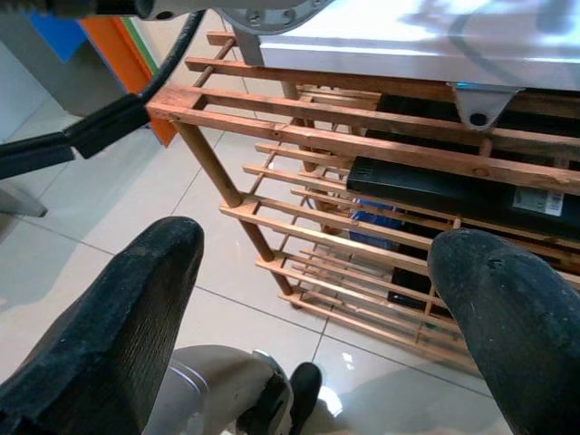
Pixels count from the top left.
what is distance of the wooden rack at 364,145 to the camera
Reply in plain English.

The wooden rack at 364,145 lies at roughly 26.5 cm from the camera.

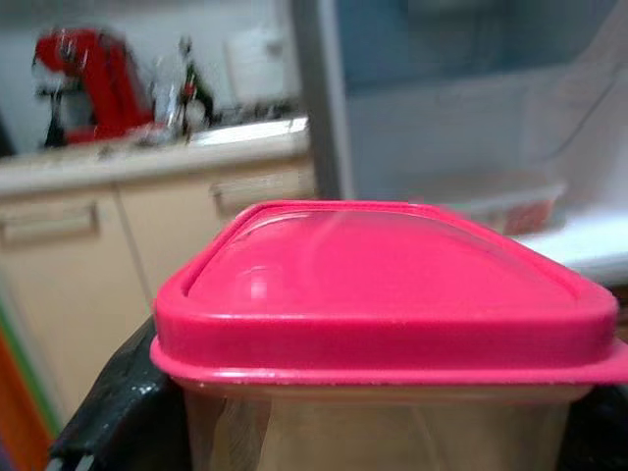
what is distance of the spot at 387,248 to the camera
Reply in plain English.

The spot at 387,248 lies at roughly 7.4 cm from the camera.

